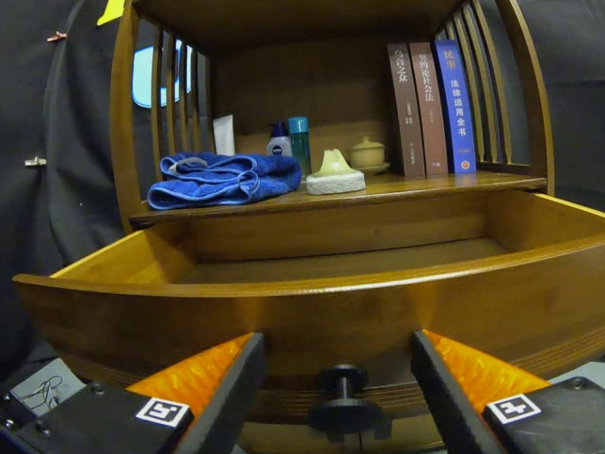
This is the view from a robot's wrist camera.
Check whether the distance from the camera to the spot at <527, 212> is below 5.7 inches.
no
Depth estimate for the open drawer at <342, 304>, please. Use inches.
5.3
Does the spot at <271, 271> appear closer to the camera than the spot at <562, 145> in this picture?
yes
Pick the farther one: the spot at <275, 296> or the spot at <255, 186>.
spot at <255, 186>
Ranking the spot at <287, 202> and the spot at <408, 173> by distance from the camera, which comes out farther?
spot at <408, 173>
What's the distance between the spot at <527, 212> and the open drawer at <342, 304>? Use inches.
12.6
How much is the distance from the spot at <287, 202> to the spot at <562, 145>? Use inches.
35.1
